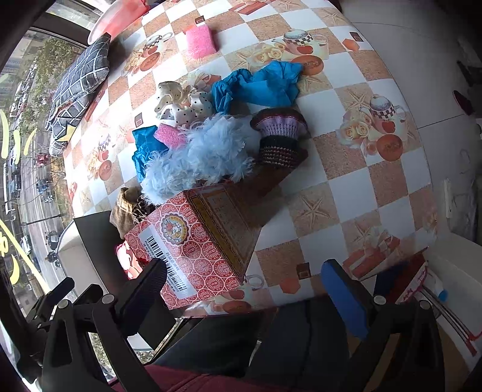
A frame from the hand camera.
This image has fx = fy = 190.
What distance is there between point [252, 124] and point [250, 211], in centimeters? Approx. 11.0 centimeters
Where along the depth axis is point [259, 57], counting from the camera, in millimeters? Approx. 220 millimeters
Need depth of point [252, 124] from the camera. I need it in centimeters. Approx. 19.8 centimeters
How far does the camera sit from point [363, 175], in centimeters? Approx. 21.9 centimeters
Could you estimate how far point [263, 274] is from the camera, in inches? Approx. 10.6 inches
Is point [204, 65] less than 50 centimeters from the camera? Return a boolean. True
